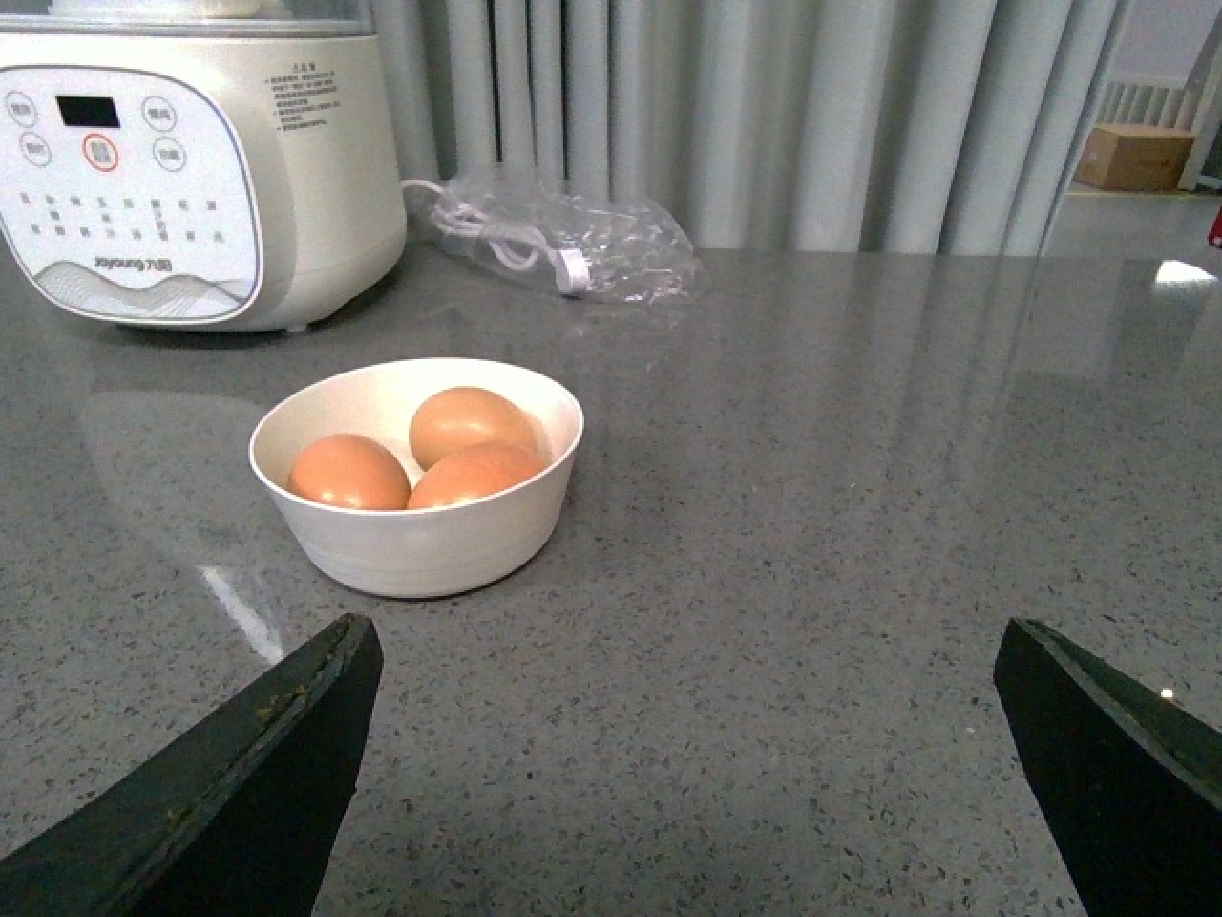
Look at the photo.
open gripper how much for the white bowl? Use inches. Just the number.
=> 4.0
Quick check: how far is the white bowl at (451, 549) from the white egg cooker at (201, 170)? Use inches. Just the number.
=> 11.0
I want to know how far the white egg cooker is from the camera. Use inches. Just the number.
=> 15.3
